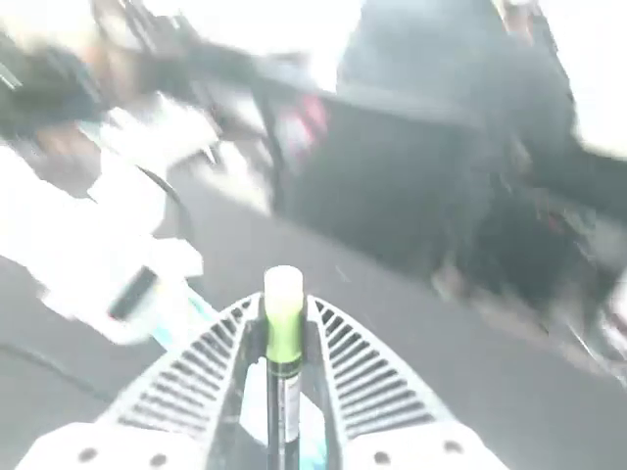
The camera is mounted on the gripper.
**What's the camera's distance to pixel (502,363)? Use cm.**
The depth is 47.9 centimeters.

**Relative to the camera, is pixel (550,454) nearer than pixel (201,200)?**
yes

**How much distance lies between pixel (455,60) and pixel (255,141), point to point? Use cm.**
That's roughly 165.5 centimeters.

